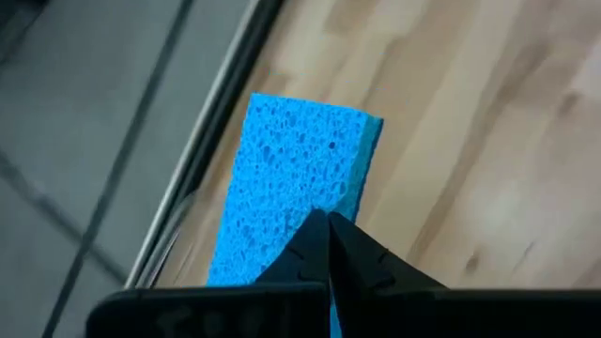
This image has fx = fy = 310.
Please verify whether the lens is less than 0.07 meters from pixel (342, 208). no
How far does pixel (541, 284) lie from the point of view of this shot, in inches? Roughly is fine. 11 inches
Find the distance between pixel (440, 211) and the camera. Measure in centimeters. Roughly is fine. 30 centimeters
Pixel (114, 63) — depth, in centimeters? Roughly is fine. 189 centimeters
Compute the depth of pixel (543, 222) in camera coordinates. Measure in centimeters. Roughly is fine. 27 centimeters
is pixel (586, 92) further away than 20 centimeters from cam yes
